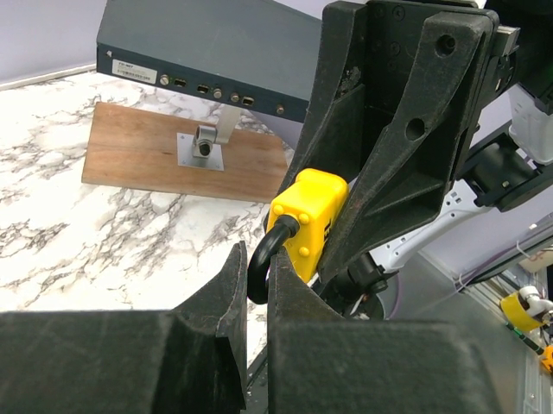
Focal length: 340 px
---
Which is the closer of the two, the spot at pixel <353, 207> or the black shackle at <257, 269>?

black shackle at <257, 269>

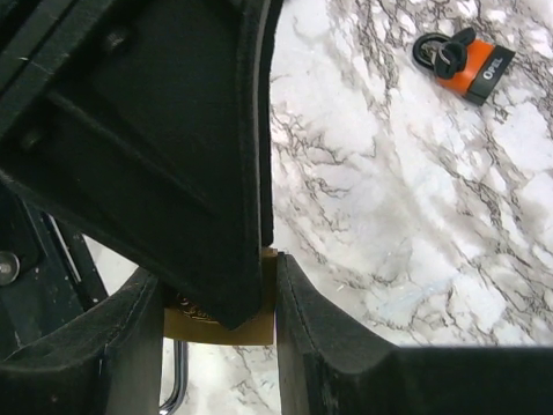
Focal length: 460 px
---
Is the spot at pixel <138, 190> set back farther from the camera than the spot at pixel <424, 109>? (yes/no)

no

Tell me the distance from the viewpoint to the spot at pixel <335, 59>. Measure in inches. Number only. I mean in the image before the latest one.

6.6

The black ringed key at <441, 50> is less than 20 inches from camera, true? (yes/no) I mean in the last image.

yes

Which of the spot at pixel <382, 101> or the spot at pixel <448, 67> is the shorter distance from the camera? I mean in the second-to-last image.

spot at pixel <448, 67>

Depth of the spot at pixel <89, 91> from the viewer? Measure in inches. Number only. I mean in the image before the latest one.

29.4

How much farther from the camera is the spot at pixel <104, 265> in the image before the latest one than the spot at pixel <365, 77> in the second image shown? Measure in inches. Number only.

6.1

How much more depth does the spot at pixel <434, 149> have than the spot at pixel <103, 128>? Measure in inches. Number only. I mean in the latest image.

10.9

